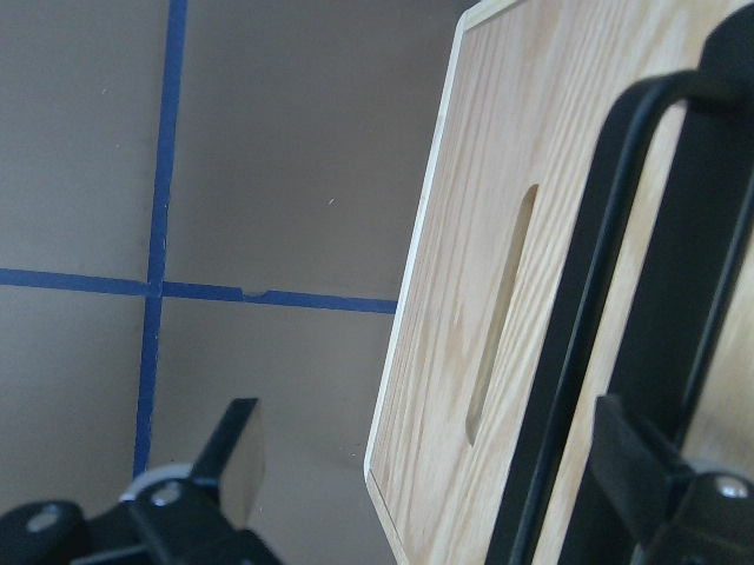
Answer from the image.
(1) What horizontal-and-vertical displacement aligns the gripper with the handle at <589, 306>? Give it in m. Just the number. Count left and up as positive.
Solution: (-0.039, 0.036)
